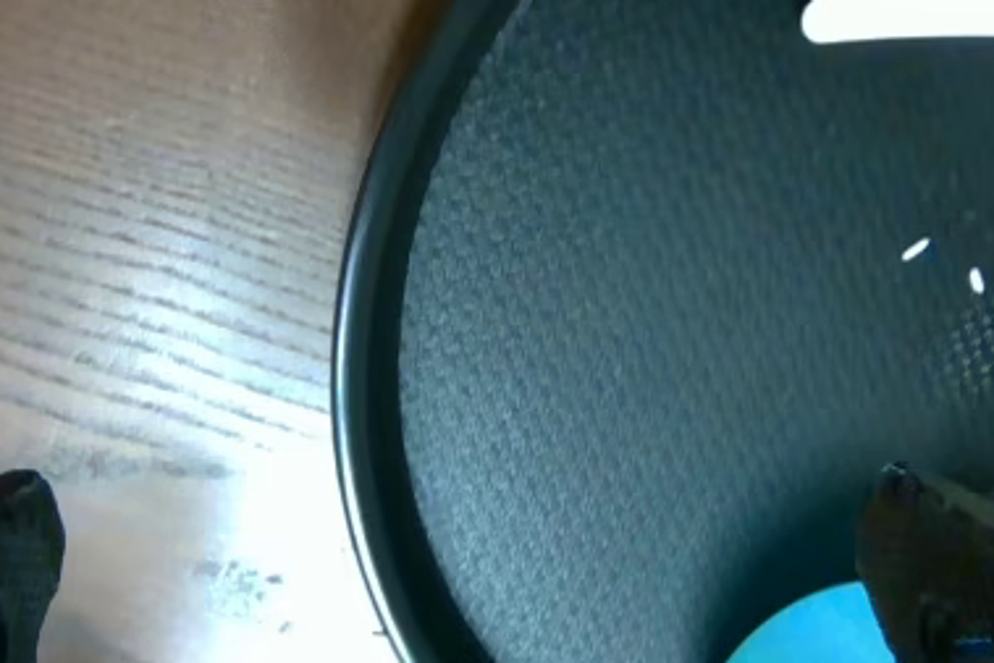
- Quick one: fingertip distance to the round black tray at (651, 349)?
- ~143 mm
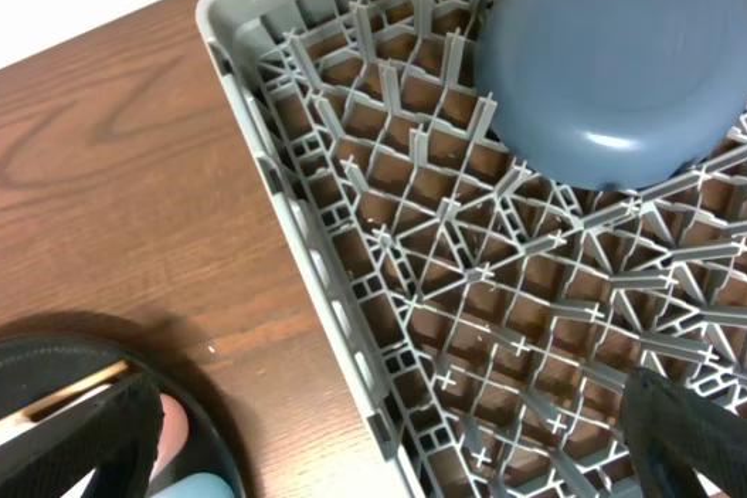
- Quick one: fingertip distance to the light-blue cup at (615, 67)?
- ~302 mm
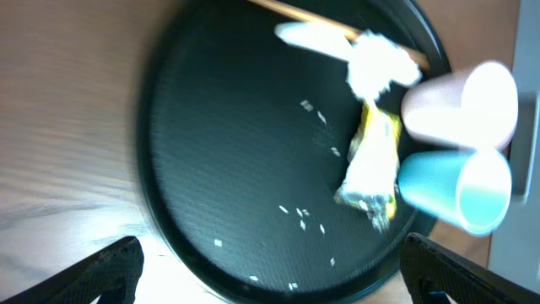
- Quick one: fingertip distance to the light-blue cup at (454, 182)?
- ~234 mm
